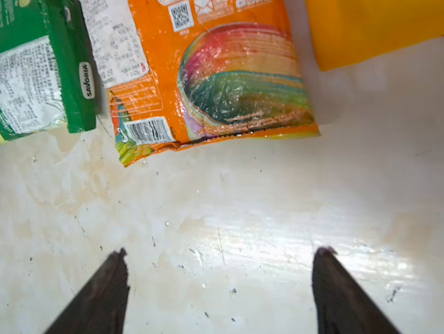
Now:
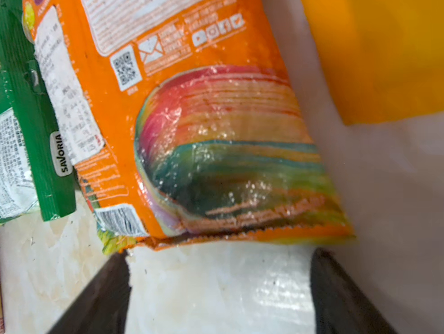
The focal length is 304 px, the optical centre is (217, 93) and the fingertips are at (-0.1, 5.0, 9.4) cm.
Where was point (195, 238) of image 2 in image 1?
[213, 138]
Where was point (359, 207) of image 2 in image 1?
[321, 121]
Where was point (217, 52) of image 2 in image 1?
[252, 14]
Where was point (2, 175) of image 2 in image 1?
[30, 94]
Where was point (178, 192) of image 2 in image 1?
[207, 106]
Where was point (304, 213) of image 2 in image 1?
[292, 119]
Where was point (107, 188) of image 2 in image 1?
[141, 106]
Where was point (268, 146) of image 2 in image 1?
[276, 77]
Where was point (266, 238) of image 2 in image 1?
[265, 135]
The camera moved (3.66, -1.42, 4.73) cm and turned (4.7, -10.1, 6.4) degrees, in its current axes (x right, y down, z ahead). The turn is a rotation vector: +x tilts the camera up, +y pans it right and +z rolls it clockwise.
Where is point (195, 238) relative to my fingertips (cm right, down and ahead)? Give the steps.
In image 1: (213, 138)
Lens distortion: small
With the camera's turn undone = (213, 138) rotated by (-4.7, 10.1, -6.4) degrees = (274, 162)
Disparity in x = 274 - 195 = 79 px
Pixels from centre = 274 - 217 = 57 px
Depth = (focal length * move right - pixels from centre * move ahead) / disparity = (304 * 3.66 - 57 * 4.73) / 79 = (1112.64 - 269.61) / 79 = 843.03 / 79 = 10.7 cm
Right of the camera ≈ -0.8 cm
Down from the camera ≈ 4.7 cm
Offset = (right, down, depth) - fingertips = (-0.8, 4.7, 10.7) - (-0.1, 5.0, 9.4) = (-0.7, -0.3, 1.3) cm
Between the fingers? maybe
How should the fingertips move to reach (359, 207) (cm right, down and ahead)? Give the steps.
In image 1: (321, 121)
Lens distortion: small
With the camera's turn undone = (321, 121) rotated by (-4.7, 10.1, -6.4) degrees = (391, 134)
Disparity in y = 134 - 207 = -73 px
Pixels from centre = 134 - 93 = 41 px
Depth = (focal length * move down - pixels from centre * move ahead) / disparity = (304 * (-1.42) - 41 * 4.73) / (-73) = (-431.68 - 193.93) / (-73) = -625.61 / (-73) = 8.6 cm
Right of the camera ≈ 4.0 cm
Down from the camera ≈ 3.0 cm
Offset = (right, down, depth) - fingertips = (4.0, 3.0, 8.6) - (-0.1, 5.0, 9.4) = (4.1, -2.0, -0.8) cm
Between the fingers? no
